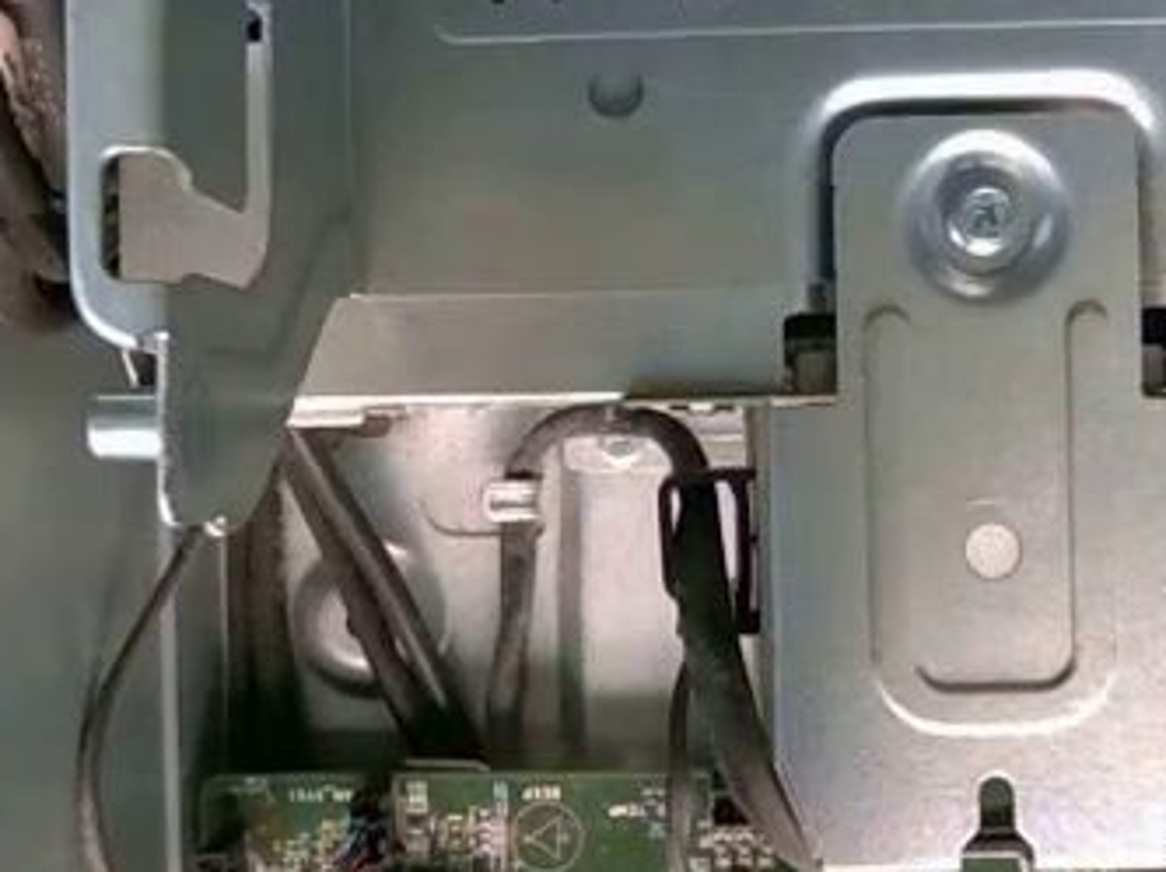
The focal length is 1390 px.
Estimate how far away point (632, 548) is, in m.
0.250
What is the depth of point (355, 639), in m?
0.248
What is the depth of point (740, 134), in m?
0.153
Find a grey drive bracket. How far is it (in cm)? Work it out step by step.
Pixel: (985, 523)
Edge pixels: (976, 112), (990, 777)
Size in pixels = sqrt((990 - 976)**2 + (777 - 112)**2) = 665 px
Physical size ~ 7.3 cm
Depth = focal length * physical size / size in pixels = 1390 * 7.3 / 665 = 15.3 cm
